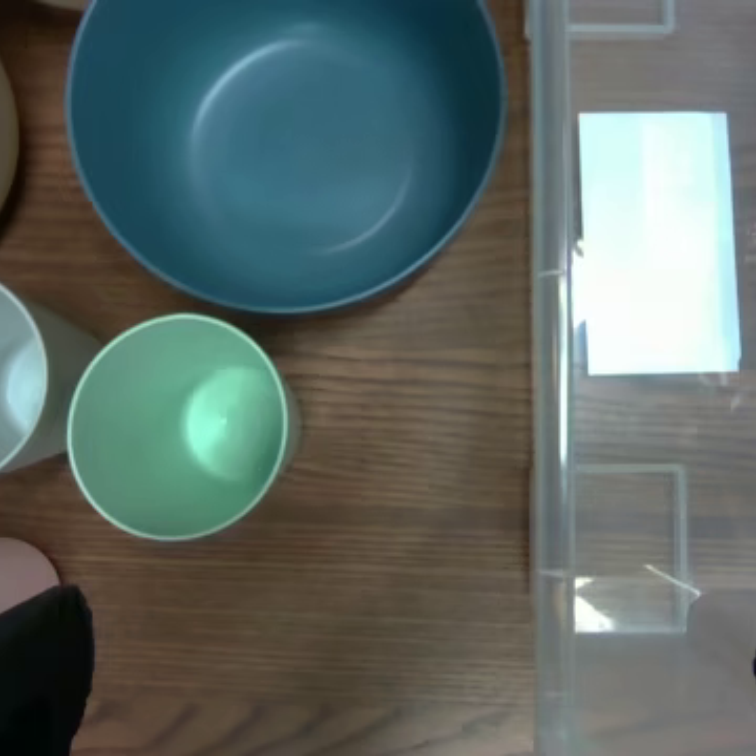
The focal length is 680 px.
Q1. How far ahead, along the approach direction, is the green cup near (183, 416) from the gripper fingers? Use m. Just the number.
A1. 0.200

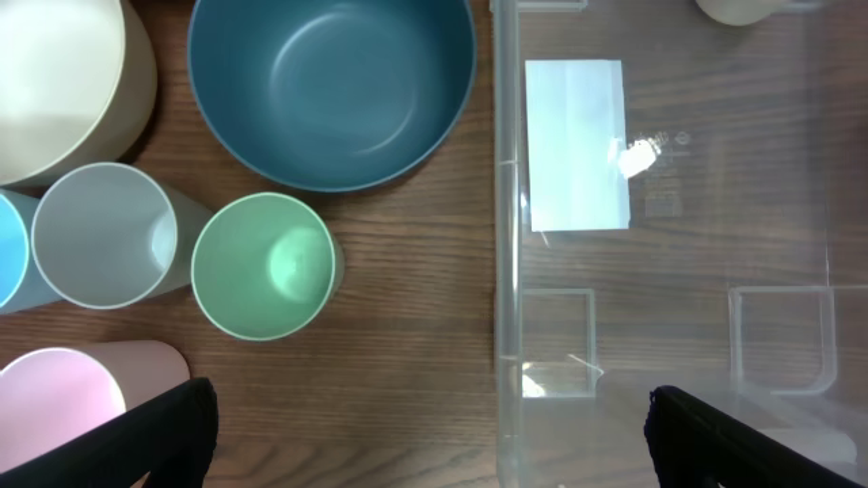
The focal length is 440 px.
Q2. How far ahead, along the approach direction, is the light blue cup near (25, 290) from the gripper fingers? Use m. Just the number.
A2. 0.127

